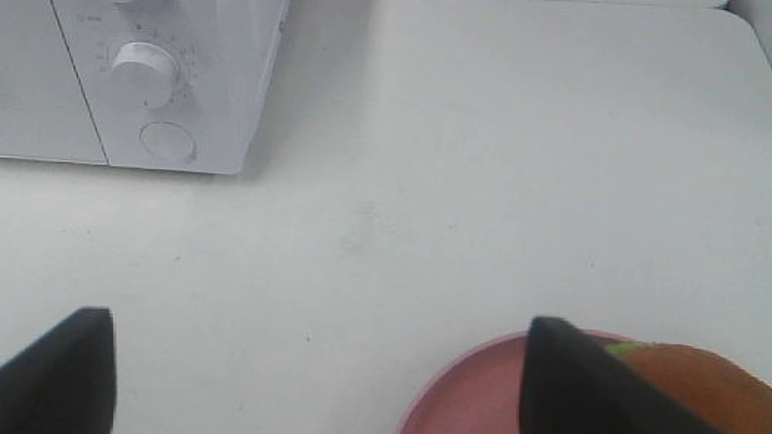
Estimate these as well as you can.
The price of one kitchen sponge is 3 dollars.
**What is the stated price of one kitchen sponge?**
The stated price of one kitchen sponge is 3 dollars.

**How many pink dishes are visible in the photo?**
One pink dish.

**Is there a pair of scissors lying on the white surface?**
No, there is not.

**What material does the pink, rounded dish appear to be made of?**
The pink dish appears to be made of plastic.

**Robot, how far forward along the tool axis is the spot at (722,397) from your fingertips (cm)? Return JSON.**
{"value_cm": 13.4}

